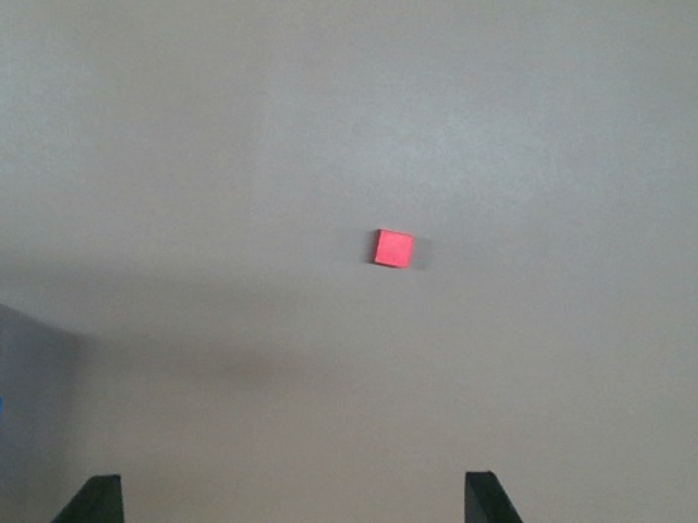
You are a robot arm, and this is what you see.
Say whether the point at (144,228) is located less than 110 cm from the camera that shot this.
=> Yes
What's the depth of the point at (291,505) in this frame?
=> About 68.4 cm
How much is the distance from the point at (144,228) to the point at (291,505)?
=> About 36.8 cm
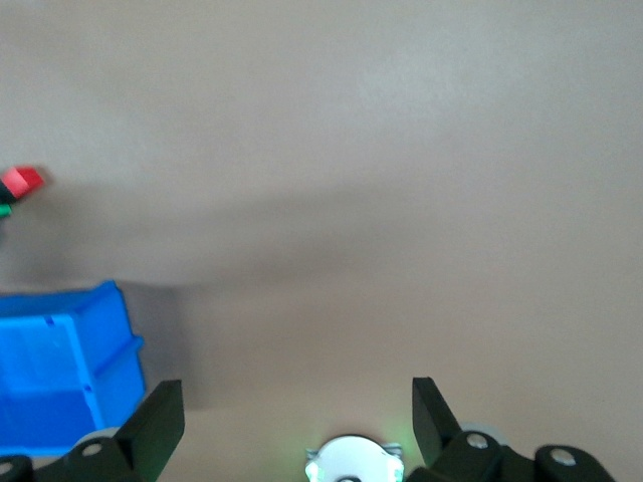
Say whether the point at (503,70) is located less than 20 cm from the camera that shot this.
=> No
What's the depth of the point at (342,404) in this frame?
=> About 74.0 cm
How much is the distance from the point at (108,266) to the point at (103,259)?
=> About 1.5 cm
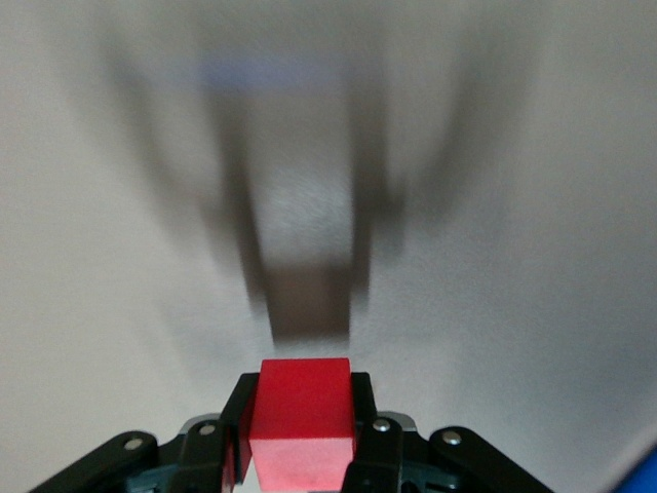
Say whether the point at (186,325) is located less than 11 cm from the camera that shot this.
=> No
What's the depth of the point at (274,225) in this frame?
=> About 15.4 cm
How much is the distance from the point at (181,370) to the point at (624,352)?
=> About 23.2 cm
